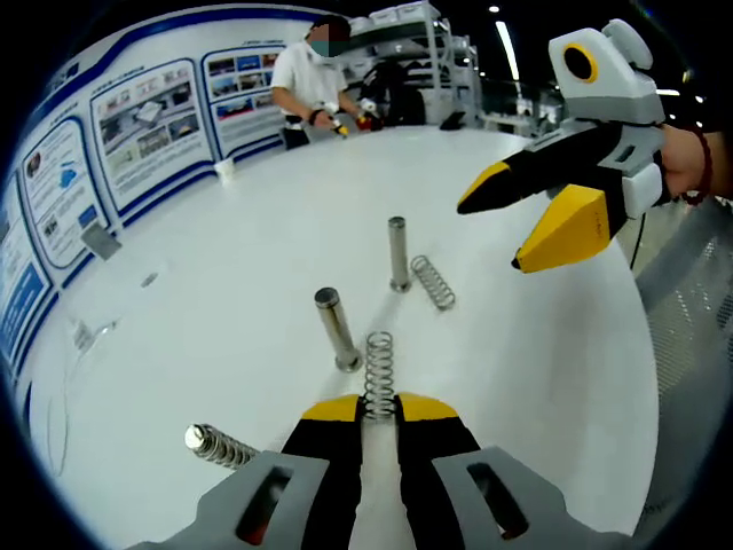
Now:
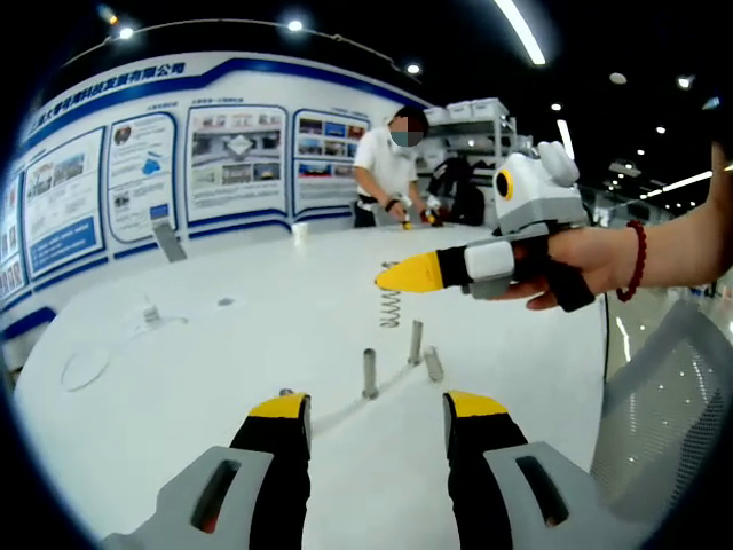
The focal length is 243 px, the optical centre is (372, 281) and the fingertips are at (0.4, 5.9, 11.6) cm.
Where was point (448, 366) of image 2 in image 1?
[453, 280]
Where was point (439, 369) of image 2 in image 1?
[443, 287]
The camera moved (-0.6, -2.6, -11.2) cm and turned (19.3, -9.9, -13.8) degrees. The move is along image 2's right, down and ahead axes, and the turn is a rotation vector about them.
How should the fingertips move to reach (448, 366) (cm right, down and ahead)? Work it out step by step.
Match in image 1: (453, 280)
Lens distortion: too large to triangulate
Depth by eye ≈ 27.7 cm
Right of the camera ≈ 9.4 cm
Down from the camera ≈ 10.5 cm
Offset = (right, down, depth) − fingertips = (9.4, 10.5, 27.7) − (0.4, 5.9, 11.6) = (9.0, 4.6, 16.1) cm
Would the fingertips close on that exact spot? no
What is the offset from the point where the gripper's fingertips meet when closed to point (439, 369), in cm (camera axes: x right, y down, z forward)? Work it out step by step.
Match in image 1: (443, 287)
Lens distortion: too large to triangulate
Depth by eye ≈ 26.1 cm
Right of the camera ≈ 7.8 cm
Down from the camera ≈ 10.2 cm
Offset = (right, down, depth) − fingertips = (7.8, 10.2, 26.1) − (0.4, 5.9, 11.6) = (7.4, 4.3, 14.5) cm
Would the fingertips close on that exact spot? no
